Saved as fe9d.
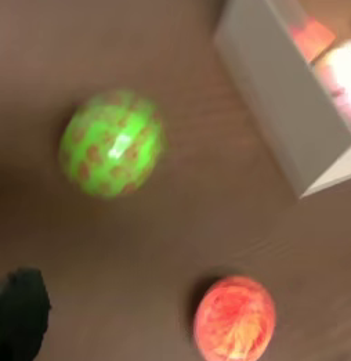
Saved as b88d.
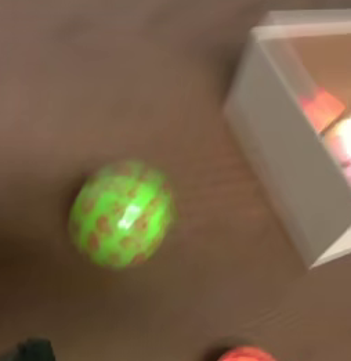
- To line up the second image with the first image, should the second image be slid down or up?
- Up
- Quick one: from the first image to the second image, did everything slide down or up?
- Down
